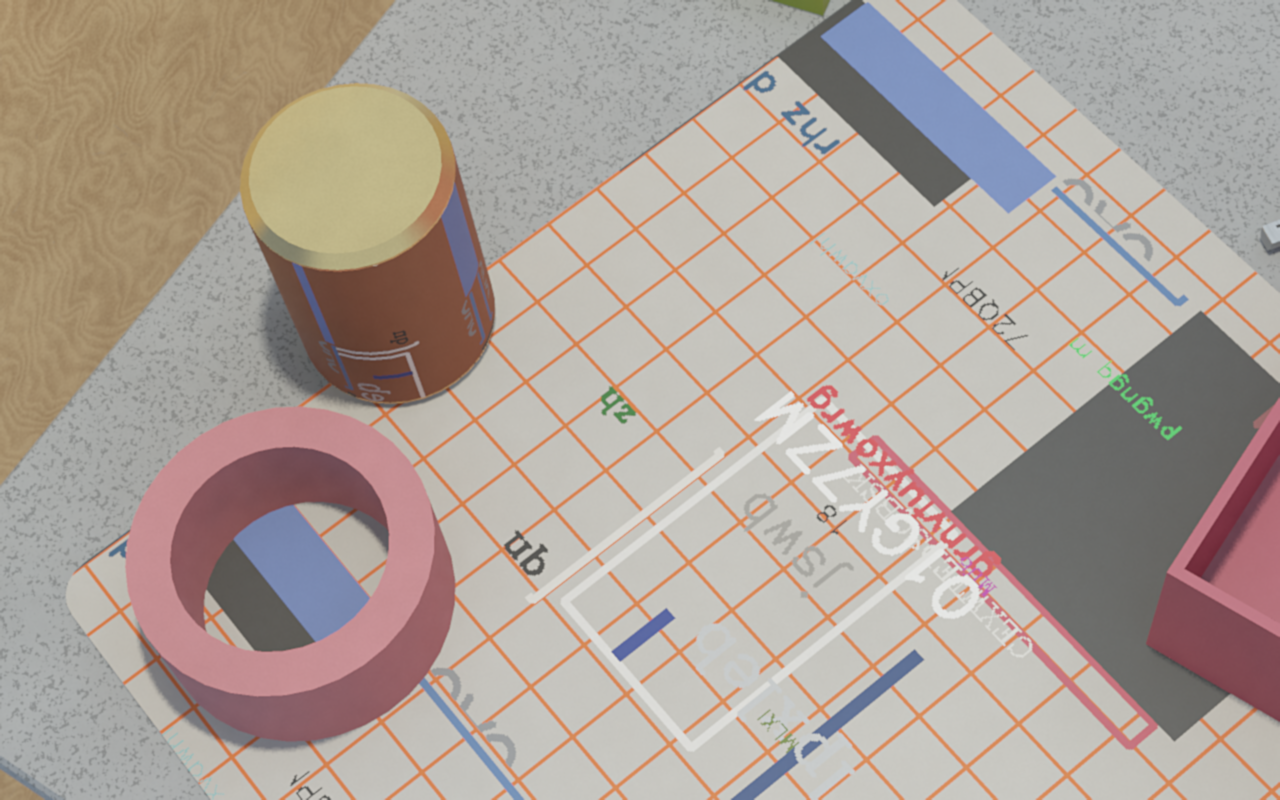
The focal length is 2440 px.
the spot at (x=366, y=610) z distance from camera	82.2 cm
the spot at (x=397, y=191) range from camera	82.1 cm
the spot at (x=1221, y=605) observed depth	78.0 cm
